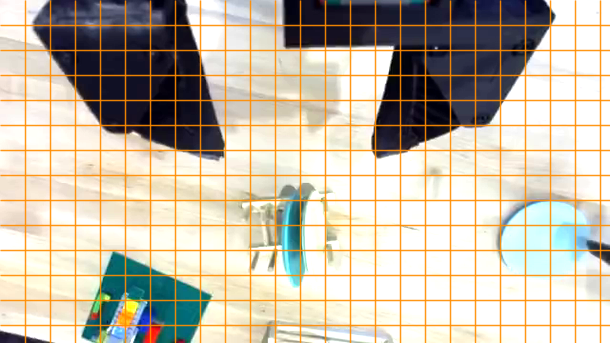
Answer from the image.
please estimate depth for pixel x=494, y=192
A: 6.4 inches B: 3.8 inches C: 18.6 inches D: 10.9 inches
C
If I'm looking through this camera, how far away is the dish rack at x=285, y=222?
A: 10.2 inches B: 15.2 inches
B
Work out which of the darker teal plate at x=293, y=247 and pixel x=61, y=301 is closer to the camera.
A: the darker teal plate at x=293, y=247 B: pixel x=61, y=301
A
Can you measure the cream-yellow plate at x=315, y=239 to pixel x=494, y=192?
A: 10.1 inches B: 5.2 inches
A
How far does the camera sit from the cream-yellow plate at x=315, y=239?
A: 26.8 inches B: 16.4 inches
B
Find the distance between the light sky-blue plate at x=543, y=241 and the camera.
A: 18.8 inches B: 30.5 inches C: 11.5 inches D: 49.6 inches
A
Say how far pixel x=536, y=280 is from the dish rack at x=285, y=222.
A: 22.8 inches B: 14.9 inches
B
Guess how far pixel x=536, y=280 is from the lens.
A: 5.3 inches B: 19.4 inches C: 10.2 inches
B
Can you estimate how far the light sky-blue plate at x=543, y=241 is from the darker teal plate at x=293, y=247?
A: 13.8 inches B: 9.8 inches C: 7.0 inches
A
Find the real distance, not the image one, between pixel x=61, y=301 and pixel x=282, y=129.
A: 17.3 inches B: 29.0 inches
A
